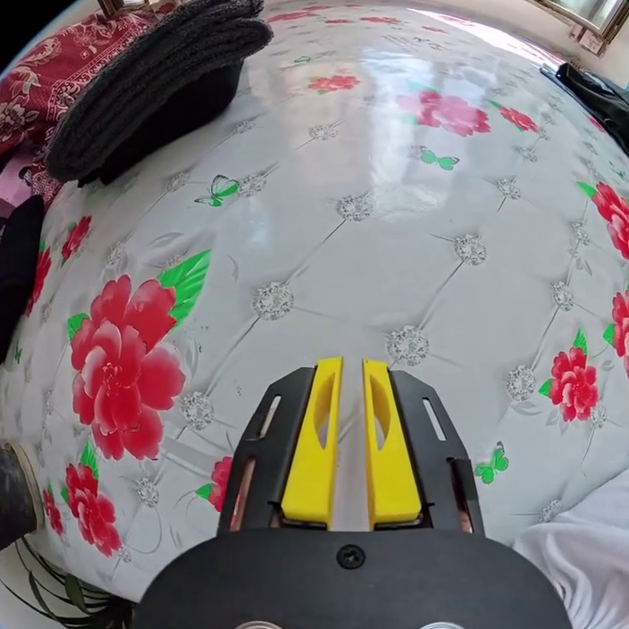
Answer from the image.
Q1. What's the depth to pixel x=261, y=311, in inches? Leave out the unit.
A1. 8.7

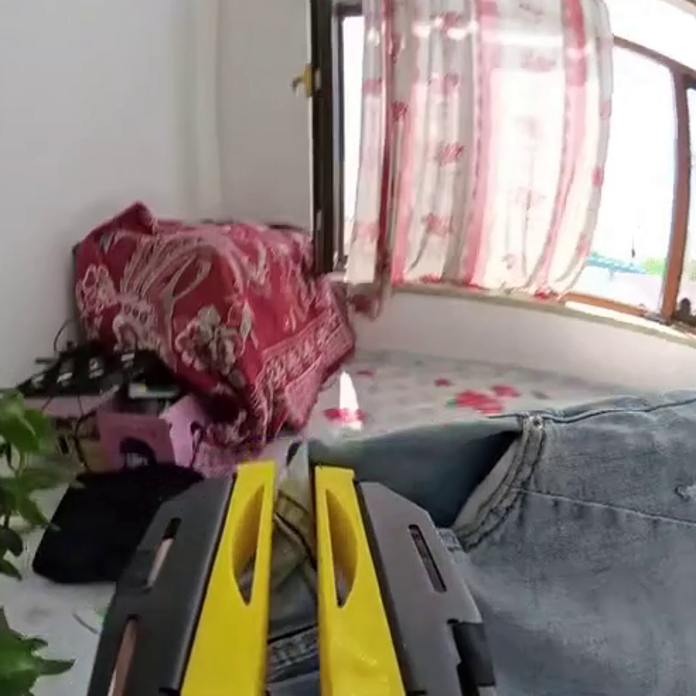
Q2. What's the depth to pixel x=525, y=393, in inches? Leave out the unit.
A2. 63.5

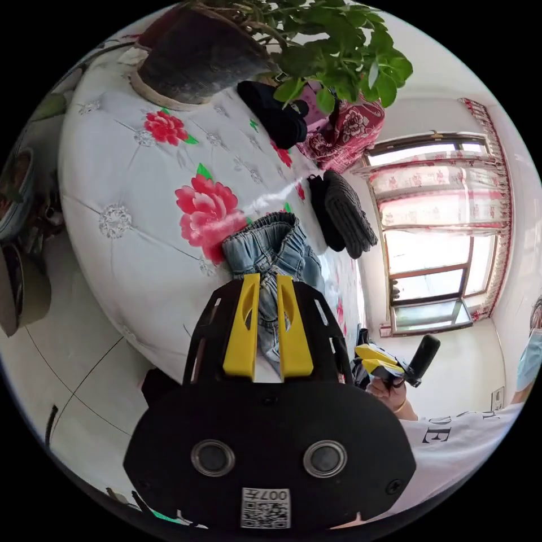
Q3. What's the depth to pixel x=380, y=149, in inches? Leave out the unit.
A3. 37.6

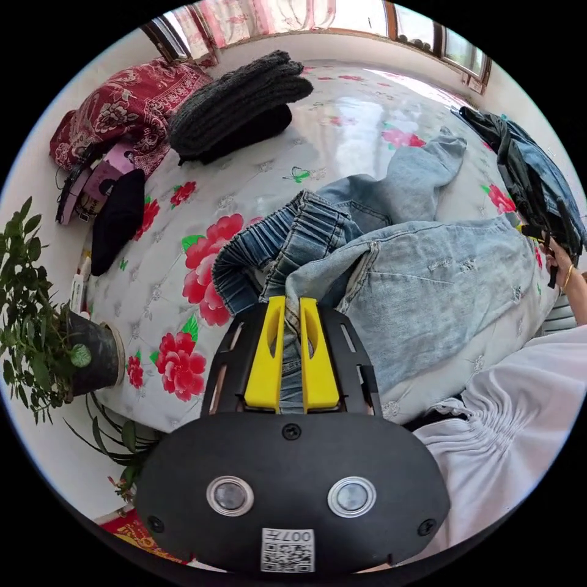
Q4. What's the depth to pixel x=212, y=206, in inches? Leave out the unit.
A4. 12.2

